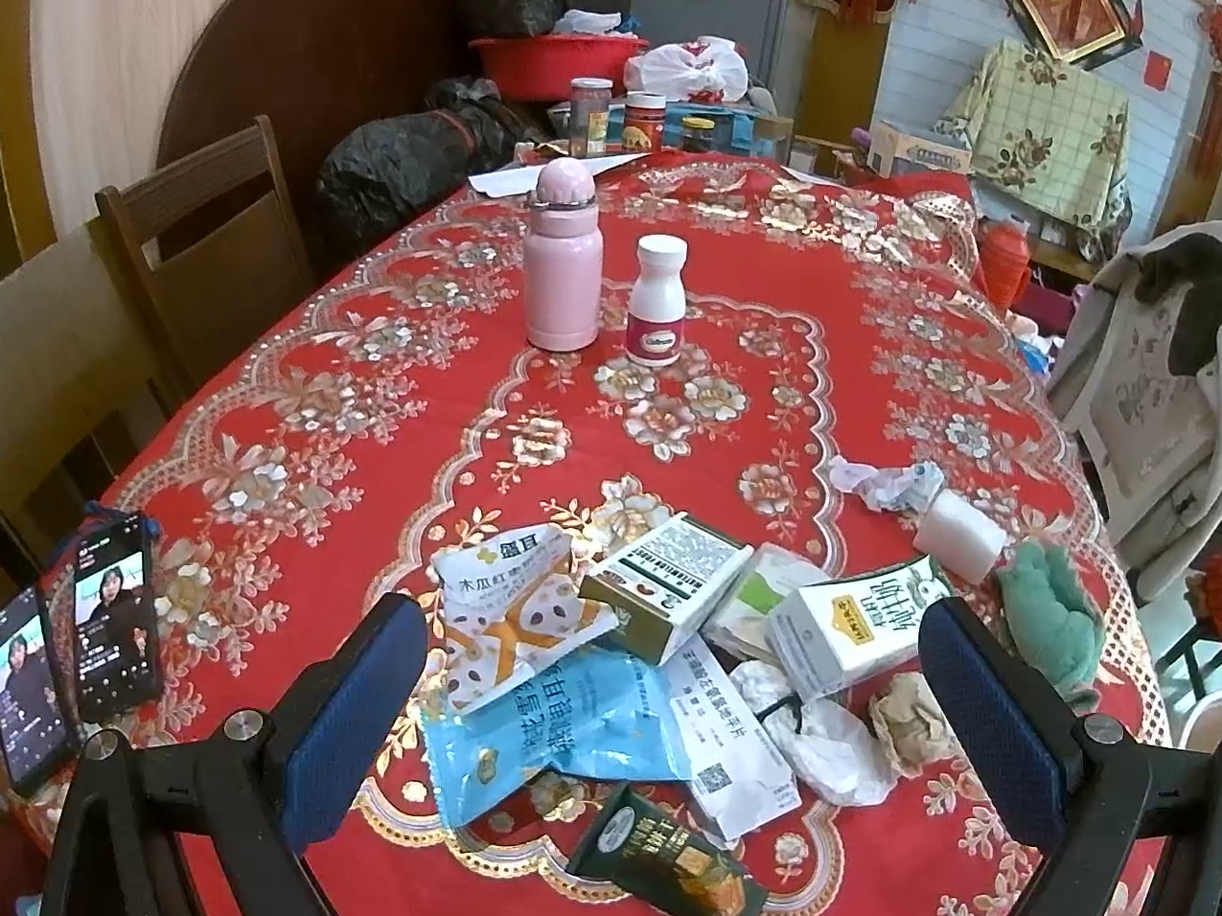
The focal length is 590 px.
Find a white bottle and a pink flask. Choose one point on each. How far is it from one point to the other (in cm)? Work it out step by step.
White bottle: at (657, 302), depth ≈ 47.5 cm
Pink flask: at (562, 250), depth ≈ 45.2 cm
Offset in the image plane ≈ 8.6 cm
Depth offset = 47.5 - 45.2 = 2.3 cm
Straight-line distance = √(offset in the image plane² + depth offset²) = √(8.6² + 2.3²) = 8.9 cm
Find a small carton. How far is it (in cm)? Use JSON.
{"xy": [668, 579], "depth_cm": 27.9}
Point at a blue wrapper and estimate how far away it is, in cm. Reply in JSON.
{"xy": [593, 718], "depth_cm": 23.6}
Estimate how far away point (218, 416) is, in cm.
40.1
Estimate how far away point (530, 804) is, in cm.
23.3
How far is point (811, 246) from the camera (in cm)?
79.4
